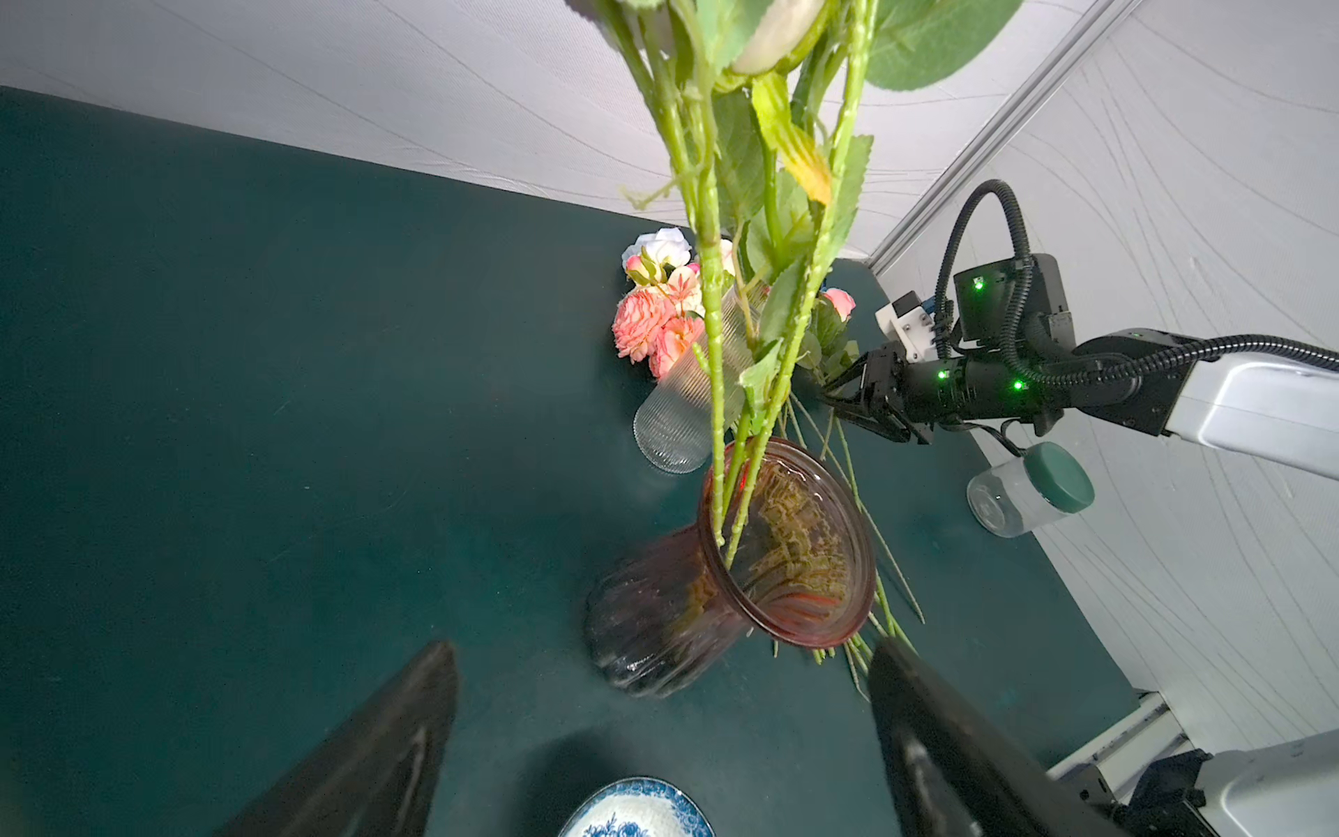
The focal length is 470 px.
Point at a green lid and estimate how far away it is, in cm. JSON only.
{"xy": [1057, 475], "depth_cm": 55.3}
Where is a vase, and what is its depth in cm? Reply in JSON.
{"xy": [671, 608], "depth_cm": 27.1}
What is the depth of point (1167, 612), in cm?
58.4
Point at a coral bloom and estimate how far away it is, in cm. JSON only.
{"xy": [644, 309], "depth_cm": 47.5}
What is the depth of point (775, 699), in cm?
39.5
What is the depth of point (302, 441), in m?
0.356
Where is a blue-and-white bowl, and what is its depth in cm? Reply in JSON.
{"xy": [639, 806], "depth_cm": 29.4}
